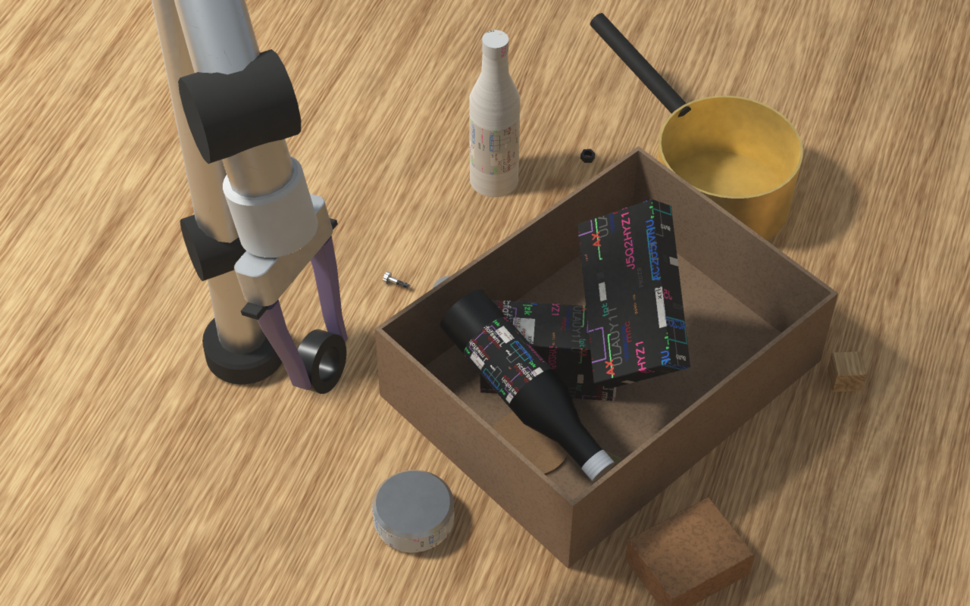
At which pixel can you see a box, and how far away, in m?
[633,295], 1.765 m

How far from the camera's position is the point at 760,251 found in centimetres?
188.9

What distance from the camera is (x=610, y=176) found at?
1955 millimetres

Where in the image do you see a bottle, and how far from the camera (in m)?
[494,121], 1.980 m

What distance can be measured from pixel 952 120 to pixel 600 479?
2.618 feet

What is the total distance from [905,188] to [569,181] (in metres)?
0.414

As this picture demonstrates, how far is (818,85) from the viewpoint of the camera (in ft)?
7.239

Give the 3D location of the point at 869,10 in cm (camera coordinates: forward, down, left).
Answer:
(230.0, -39.7, -52.1)

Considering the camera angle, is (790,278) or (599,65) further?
(599,65)

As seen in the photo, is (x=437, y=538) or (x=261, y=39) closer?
(x=437, y=538)

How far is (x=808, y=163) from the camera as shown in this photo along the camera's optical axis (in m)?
2.118

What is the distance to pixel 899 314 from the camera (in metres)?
1.965

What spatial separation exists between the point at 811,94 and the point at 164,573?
103.4 cm

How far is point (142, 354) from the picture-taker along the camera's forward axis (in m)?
1.926

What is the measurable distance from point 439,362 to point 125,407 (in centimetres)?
35.2

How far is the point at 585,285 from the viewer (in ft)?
5.934

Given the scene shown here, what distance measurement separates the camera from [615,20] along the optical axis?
228.6 centimetres

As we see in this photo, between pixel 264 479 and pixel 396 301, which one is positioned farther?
pixel 396 301

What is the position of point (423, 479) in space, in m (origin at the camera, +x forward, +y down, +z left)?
(1.779, 0.185, 0.064)
